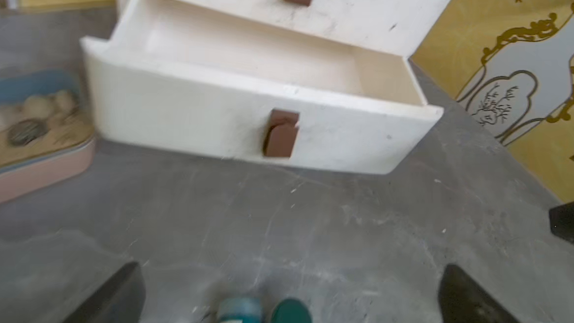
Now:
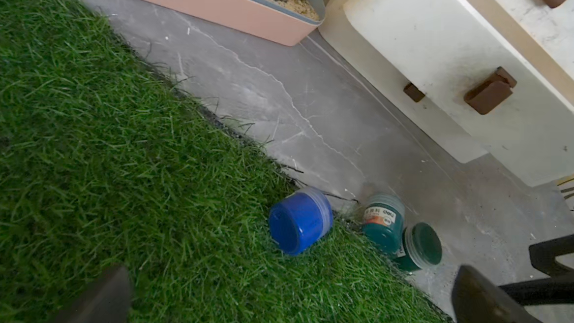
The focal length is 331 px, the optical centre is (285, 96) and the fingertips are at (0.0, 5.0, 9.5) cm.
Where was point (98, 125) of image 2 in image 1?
out of view
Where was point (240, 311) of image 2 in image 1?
out of view
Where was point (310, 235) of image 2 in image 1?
out of view
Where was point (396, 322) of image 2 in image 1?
out of view
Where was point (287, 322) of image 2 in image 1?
out of view
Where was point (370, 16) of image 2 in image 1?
[116, 125]
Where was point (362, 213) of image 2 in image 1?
out of view
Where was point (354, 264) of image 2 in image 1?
out of view
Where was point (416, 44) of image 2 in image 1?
[182, 127]
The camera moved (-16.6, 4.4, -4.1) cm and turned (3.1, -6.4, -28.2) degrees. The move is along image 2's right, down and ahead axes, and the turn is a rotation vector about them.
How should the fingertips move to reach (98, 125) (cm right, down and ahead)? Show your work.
In image 1: out of view, so can't triangulate
Depth by eye ≈ 19.9 cm
Right of the camera ≈ -11.3 cm
Down from the camera ≈ 1.6 cm
From the fingertips = (right, down, depth) − fingertips = (-11.3, 1.6, 19.9) − (0.0, 5.0, 9.5) = (-11.3, -3.4, 10.4) cm
Between the fingers? no
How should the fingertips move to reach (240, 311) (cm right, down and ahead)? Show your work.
In image 1: out of view, so can't triangulate
Depth by eye ≈ 19.2 cm
Right of the camera ≈ -2.6 cm
Down from the camera ≈ 11.7 cm
From the fingertips = (right, down, depth) − fingertips = (-2.6, 11.7, 19.2) − (0.0, 5.0, 9.5) = (-2.6, 6.7, 9.7) cm
Between the fingers? no
